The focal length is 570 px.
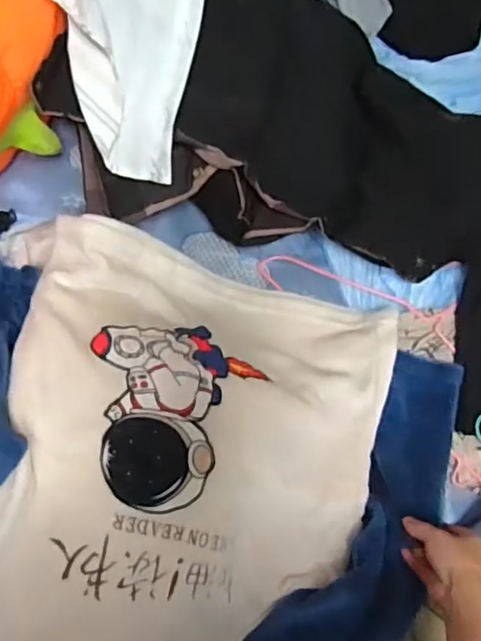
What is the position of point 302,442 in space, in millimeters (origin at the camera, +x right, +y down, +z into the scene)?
(72, 148, 673)

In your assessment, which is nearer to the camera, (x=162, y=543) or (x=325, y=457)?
(x=162, y=543)

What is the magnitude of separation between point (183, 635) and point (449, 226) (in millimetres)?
556

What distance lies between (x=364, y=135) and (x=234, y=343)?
29.2 cm

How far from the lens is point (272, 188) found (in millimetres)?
703

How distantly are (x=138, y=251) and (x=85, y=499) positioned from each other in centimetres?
30.5

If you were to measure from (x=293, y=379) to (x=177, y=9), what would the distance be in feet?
1.425

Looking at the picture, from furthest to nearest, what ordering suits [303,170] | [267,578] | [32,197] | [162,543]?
[32,197]
[303,170]
[267,578]
[162,543]

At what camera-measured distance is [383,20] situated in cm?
85.9

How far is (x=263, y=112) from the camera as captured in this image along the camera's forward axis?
68.0 centimetres

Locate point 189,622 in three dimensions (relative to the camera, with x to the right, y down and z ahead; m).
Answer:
(-0.055, 0.326, 0.579)

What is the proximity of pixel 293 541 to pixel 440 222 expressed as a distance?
16.06 inches

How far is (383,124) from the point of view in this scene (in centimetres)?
72.0

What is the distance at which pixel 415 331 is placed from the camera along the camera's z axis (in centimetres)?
79.3

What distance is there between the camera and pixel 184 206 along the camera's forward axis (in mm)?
810

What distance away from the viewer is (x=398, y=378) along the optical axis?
0.735 m

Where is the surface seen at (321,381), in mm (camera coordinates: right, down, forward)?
(98, 79, 712)

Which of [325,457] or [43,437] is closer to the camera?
[43,437]

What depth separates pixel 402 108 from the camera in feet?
2.416

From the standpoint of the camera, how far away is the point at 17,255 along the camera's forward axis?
753 mm

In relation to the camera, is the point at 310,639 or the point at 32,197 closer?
the point at 310,639

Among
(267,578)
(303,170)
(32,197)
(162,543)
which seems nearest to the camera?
(162,543)

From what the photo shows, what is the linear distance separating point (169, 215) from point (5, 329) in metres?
0.279
